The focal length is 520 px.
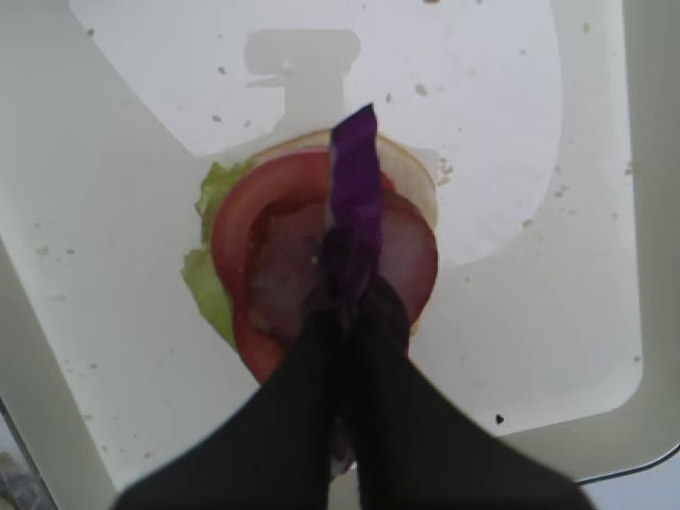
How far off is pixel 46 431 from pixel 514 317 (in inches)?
7.40

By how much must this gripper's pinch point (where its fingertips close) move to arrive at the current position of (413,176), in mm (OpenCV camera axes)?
(24, -47, 59)

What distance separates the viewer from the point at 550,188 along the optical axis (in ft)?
0.643

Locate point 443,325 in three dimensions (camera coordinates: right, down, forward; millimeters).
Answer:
(41, 39, 212)

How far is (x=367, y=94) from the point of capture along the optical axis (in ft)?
0.597

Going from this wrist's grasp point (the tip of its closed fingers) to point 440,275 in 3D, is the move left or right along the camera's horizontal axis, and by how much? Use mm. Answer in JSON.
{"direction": "right", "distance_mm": 38}

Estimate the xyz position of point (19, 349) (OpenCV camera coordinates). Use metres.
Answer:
(-0.119, 0.044, 0.194)

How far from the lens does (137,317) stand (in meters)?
0.204

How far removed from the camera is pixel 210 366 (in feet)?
0.695

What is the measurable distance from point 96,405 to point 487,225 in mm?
173

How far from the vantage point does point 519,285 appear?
20.8 cm

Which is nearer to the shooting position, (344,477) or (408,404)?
(408,404)

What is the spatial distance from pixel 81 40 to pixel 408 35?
108mm

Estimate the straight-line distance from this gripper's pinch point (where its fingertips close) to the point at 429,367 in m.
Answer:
0.107

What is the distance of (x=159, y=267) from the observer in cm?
19.8

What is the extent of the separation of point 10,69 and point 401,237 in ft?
0.461

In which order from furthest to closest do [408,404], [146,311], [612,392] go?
1. [612,392]
2. [146,311]
3. [408,404]

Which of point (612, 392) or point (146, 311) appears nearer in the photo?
point (146, 311)

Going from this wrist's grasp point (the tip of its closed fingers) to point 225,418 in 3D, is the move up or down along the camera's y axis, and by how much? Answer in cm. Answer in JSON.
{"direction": "down", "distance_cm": 5.1}

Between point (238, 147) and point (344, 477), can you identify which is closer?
point (238, 147)

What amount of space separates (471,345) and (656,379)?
79mm

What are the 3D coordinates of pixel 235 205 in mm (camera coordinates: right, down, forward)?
(-33, -8, 162)

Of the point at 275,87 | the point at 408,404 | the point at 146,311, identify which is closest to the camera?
the point at 408,404

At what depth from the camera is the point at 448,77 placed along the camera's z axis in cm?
18.1

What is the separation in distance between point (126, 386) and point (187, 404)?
25 millimetres

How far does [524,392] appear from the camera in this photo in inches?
8.80

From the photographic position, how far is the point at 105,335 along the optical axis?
0.205 m
